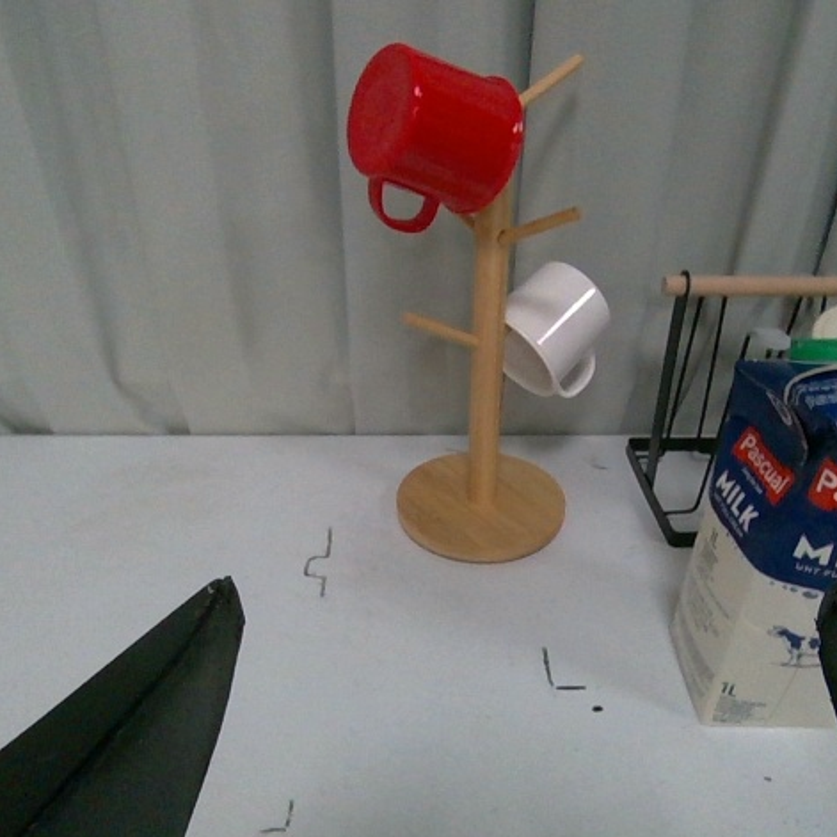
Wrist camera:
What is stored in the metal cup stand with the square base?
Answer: The stand holding the cups is wooden and has a round base, not a metal one with a square base.
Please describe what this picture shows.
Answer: The picture shows a white tabletop with a wooden mug tree holding a red mug and a white mug, a milk carton beside a black wire rack on the right, a pale curtain behind, and dark gripper fingers at the edges.
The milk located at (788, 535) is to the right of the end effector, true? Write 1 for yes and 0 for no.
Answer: 1
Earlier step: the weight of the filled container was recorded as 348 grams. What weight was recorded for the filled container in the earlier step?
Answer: 348 grams
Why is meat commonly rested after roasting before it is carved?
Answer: Resting allows the juices to redistribute, so that the meat remains moist when carved.
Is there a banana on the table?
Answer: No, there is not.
